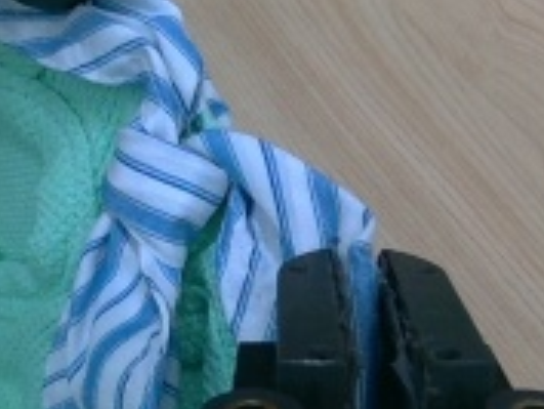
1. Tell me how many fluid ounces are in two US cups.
Two US cups contain 16 US fluid ounces.
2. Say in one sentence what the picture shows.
The picture shows a black gripper at the edge of a knotted striped fabric that lies with a green textured fabric on a wood-grain surface.
3. The striped cloth at (x=173, y=232) and the spot at (x=293, y=41): which of them is farther from the lens?
the spot at (x=293, y=41)
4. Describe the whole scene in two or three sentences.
A blue and white striped piece of fabric is tied in a knot over a textured mint-green fabric item, resting on a light wood-grain surface. At the bottom right, the black jaws of a gripper are on either side of one end of the striped fabric.
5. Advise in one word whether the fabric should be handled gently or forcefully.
Gently
6. How much distance separates the camera from the spot at (x=195, y=115)?
0.103m
7. Give me the range from the camera to the spot at (x=401, y=93).
0.237m
8. how far is it the spot at (x=527, y=204) to the striped cloth at (x=173, y=232)
0.154m
